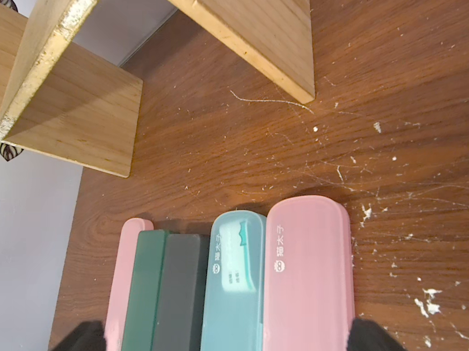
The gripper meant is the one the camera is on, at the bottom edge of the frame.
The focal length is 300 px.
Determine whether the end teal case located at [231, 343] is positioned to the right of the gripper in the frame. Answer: yes
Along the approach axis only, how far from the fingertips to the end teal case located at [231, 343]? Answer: 5.1 in
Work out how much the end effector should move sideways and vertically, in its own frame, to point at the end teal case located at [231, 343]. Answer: 0.4 in right, 7.2 in down
